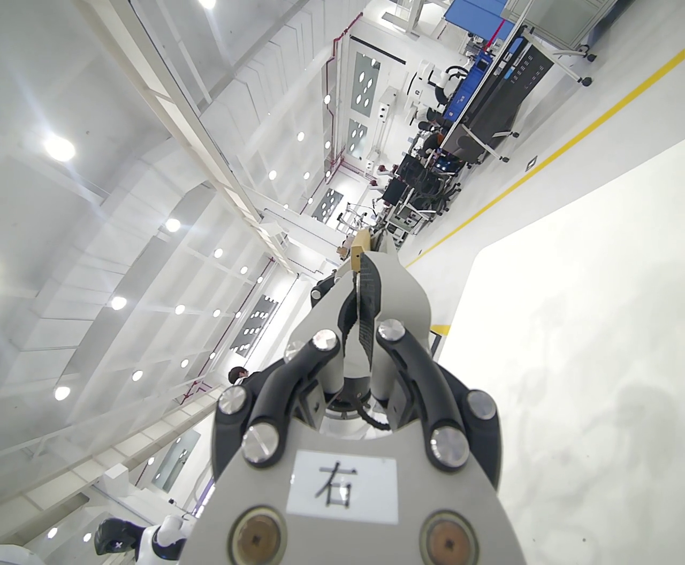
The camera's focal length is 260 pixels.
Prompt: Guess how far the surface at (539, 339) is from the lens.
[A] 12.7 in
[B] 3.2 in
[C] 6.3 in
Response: A

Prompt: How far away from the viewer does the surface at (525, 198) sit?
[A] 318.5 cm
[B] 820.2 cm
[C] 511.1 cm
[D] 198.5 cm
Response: D

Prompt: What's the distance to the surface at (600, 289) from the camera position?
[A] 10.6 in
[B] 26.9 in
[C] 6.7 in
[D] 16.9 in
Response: A

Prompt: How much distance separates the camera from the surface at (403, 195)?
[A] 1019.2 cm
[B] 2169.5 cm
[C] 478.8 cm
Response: C

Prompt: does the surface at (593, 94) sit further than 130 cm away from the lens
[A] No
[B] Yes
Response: B

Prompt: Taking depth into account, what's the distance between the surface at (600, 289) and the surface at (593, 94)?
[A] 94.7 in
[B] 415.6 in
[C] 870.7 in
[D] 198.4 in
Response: A

